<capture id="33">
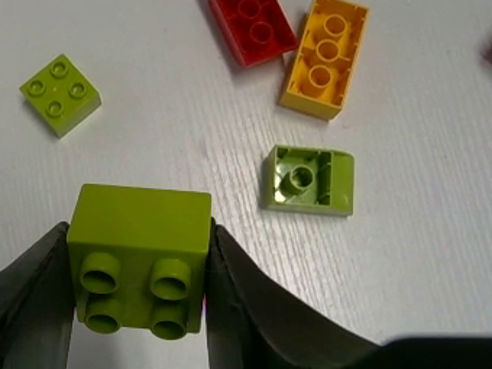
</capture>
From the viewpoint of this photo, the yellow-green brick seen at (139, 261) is 0.127 meters away.
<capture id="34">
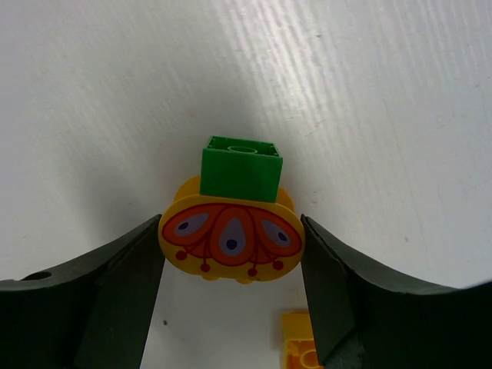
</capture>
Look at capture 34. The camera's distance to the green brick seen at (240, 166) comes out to 0.116 meters.
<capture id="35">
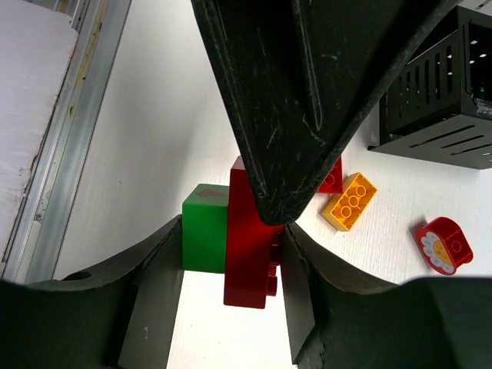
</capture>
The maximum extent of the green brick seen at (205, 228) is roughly 0.043 meters.
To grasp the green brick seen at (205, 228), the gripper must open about 0.019 meters.
